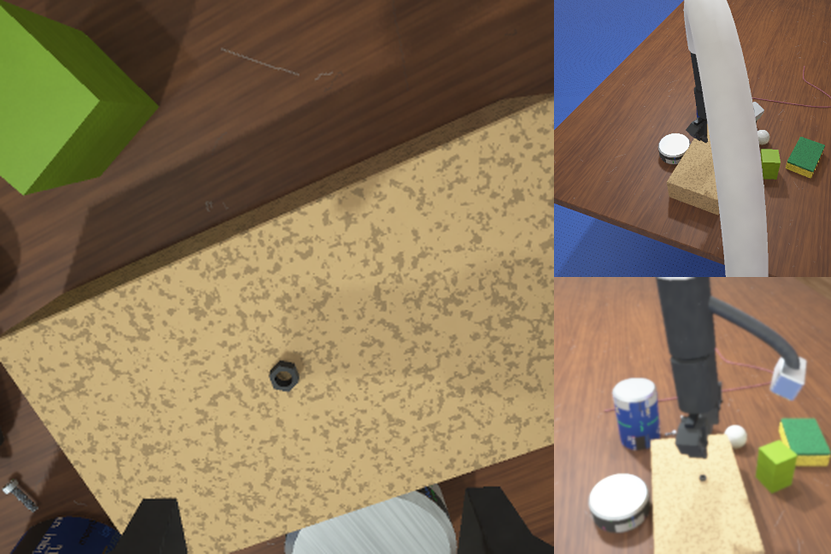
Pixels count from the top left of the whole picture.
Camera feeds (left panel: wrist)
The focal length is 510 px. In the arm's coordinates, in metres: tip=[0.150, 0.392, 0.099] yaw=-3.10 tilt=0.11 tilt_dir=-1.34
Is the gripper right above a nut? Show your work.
Nut: at (281, 383)
Where the gripper would land: (321, 357)
Error right in the picture ≈ -0.014 m
Error up in the picture ≈ -0.008 m
Picture right, in the arm's axes = (cos(yaw), sin(yaw)) = (cos(-3.10), sin(-3.10)) = (-0.999, -0.042)
Picture up, in the arm's axes = (-sin(yaw), cos(yaw)) = (0.042, -0.999)
Move = error right * picture right + error up * picture up = -0.014 * (-0.999, -0.042) + (-0.008) * (0.042, -0.999) = (0.014, 0.009) m
Goal = tip + move = (0.150, 0.392) + (0.014, 0.009) = (0.164, 0.401) m
Distance to move = sqrt(0.014^2 + 0.009^2) = 0.017 m
Lined up (within 0.02 m)? 0.017 < 0.02, so yes
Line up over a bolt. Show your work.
Bolt: at (19, 495)
Where the gripper would land: (321, 357)
Error right in the picture ≈ -0.166 m
Error up in the picture ≈ -0.101 m
Picture right, in the arm's axes = (cos(yaw), sin(yaw)) = (cos(-3.10), sin(-3.10)) = (-0.999, -0.042)
Picture up, in the arm's axes = (-sin(yaw), cos(yaw)) = (0.042, -0.999)
Move = error right * picture right + error up * picture up = -0.166 * (-0.999, -0.042) + (-0.101) * (0.042, -0.999) = (0.162, 0.108) m
Goal = tip + move = (0.150, 0.392) + (0.162, 0.108) = (0.312, 0.500) m
Distance to move = sqrt(0.162^2 + 0.108^2) = 0.195 m
Lined up before the move (within 0.02 m)? 0.195 >= 0.02, so no
